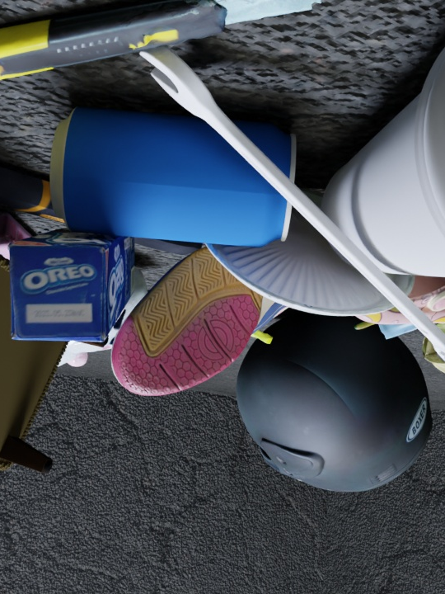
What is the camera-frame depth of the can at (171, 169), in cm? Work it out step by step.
Edge pixels: (52, 153), (294, 175)
Real span across the view ≈ 15.5 cm
Apparent span = √((294 - 52)² + (175 - 153)²) = 243 px
Focal length ≈ 760 px
Distance = focal length × real span / apparent span = 760 × 15.5 / 243 = 48.5 cm
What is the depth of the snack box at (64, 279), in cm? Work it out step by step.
Edge pixels: (10, 285), (131, 285)
Real span across the view ≈ 8.4 cm
Apparent span = 131 - 10 = 121 px
Distance = focal length × real span / apparent span = 760 × 8.4 / 121 = 52.8 cm
